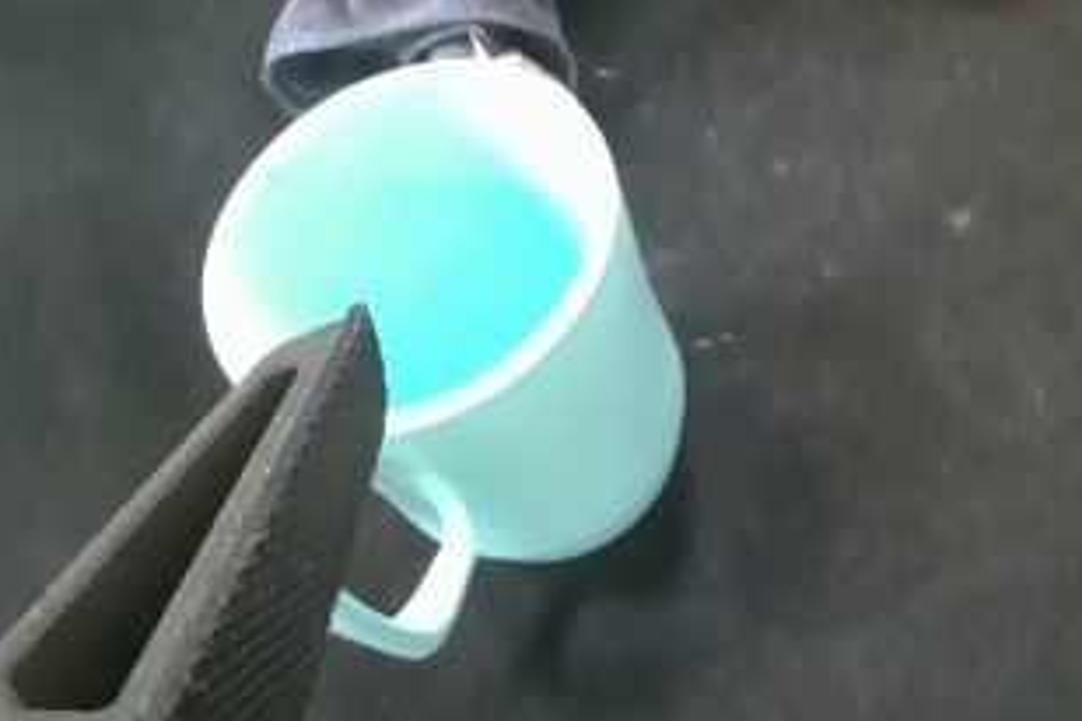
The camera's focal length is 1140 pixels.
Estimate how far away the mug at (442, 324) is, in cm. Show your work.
True size ≈ 10.5 cm
Edges: (344, 93), (542, 557)
Size in the image = √((542 − 344)² + (557 − 93)²) = 504 px
Depth = focal length × true size / size in the image = 1140 × 10.5 / 504 = 23.8 cm
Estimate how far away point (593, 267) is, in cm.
19.9
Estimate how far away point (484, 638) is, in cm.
27.1
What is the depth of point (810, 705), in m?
0.249
